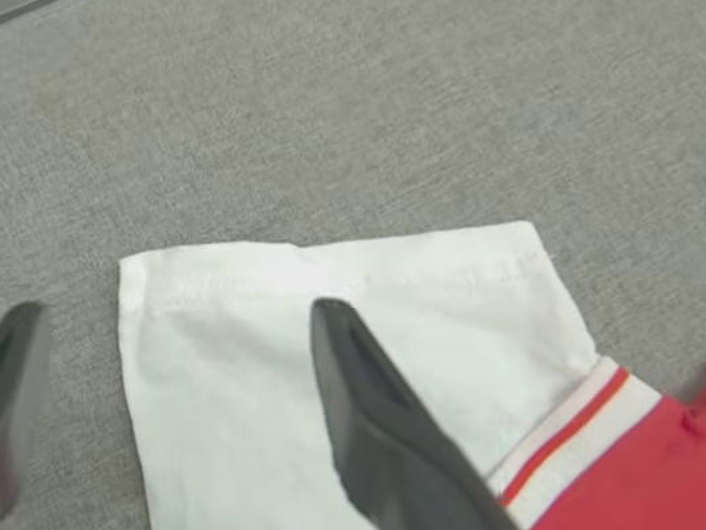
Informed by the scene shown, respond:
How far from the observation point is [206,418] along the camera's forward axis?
0.180 meters

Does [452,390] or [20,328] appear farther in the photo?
[452,390]

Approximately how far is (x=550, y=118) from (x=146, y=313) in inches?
5.97

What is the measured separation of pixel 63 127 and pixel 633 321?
0.191 meters

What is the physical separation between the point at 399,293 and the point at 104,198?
95 millimetres

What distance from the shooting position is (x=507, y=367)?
0.209 metres

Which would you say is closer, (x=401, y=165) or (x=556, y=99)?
(x=401, y=165)

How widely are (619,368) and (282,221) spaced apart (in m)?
0.108

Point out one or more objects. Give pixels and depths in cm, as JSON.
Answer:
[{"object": "sleeve", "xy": [238, 459], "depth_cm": 18.0}]

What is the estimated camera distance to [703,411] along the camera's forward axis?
0.228 meters

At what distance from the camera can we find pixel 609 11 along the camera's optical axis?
27.0cm

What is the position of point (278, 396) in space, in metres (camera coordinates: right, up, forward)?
(-0.021, -0.038, 0.189)

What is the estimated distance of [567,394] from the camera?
0.214 m

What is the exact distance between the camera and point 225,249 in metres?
0.196

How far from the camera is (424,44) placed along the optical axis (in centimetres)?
24.6

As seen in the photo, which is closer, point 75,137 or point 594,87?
point 75,137

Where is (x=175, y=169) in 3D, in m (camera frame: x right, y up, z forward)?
(-0.056, 0.031, 0.204)

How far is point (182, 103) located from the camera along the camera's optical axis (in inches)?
8.46
